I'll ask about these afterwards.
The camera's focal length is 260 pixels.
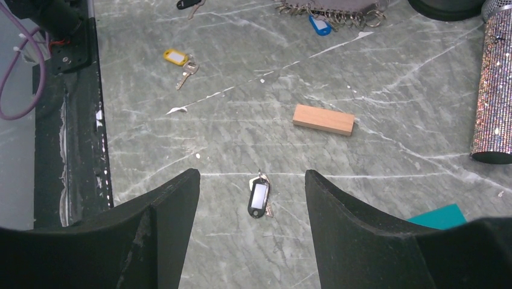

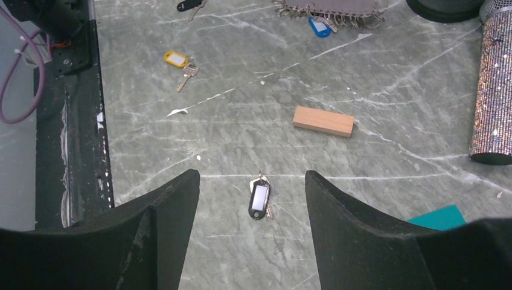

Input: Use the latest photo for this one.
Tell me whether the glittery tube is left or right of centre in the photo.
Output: right
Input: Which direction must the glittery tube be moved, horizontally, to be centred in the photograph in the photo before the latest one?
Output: left
